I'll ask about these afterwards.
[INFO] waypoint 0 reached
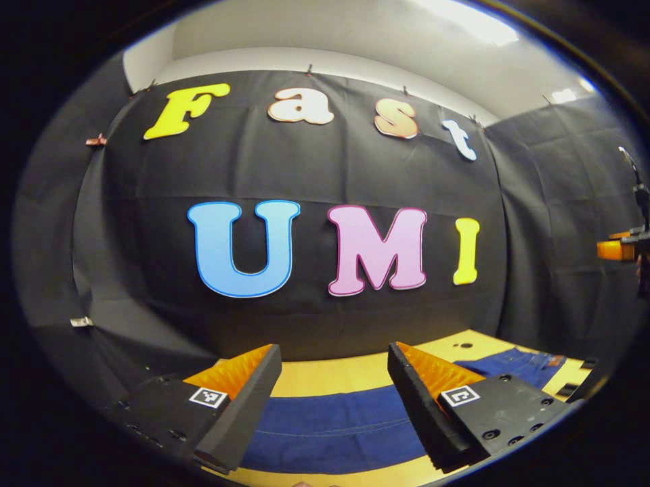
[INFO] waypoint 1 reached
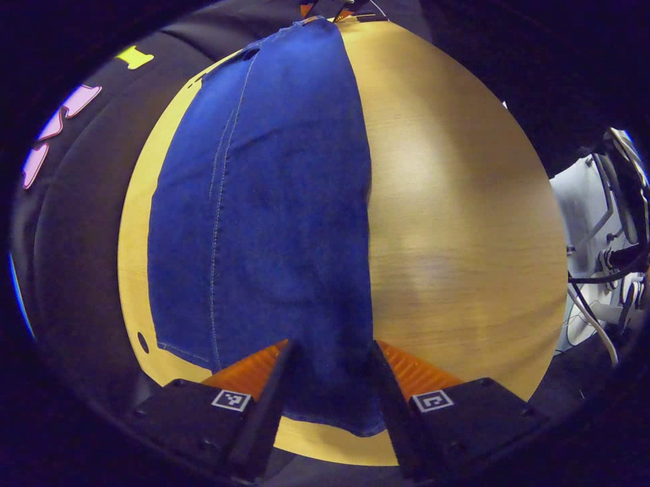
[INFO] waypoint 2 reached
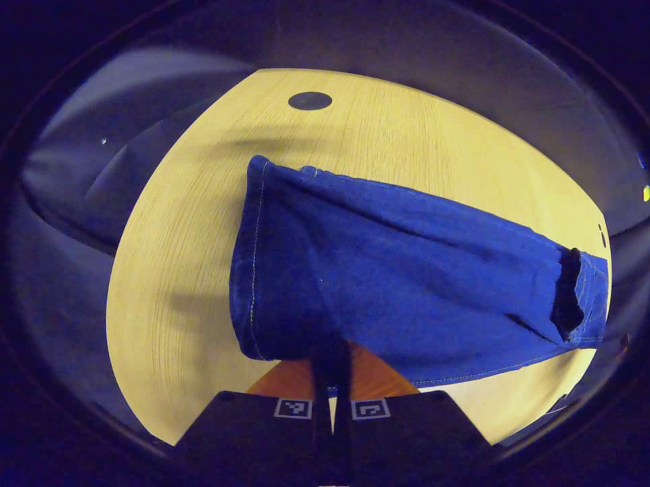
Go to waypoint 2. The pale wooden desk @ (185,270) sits 0.138 metres from the camera.
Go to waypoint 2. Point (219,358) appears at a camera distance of 0.123 metres.
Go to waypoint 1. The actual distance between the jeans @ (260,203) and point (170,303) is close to 0.173 metres.
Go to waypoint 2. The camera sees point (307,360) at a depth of 0.100 metres.
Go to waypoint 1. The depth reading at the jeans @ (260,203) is 0.185 metres.
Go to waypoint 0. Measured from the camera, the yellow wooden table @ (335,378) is 0.542 metres away.
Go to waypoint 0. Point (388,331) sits 0.618 metres from the camera.
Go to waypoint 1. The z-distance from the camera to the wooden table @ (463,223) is 0.131 metres.
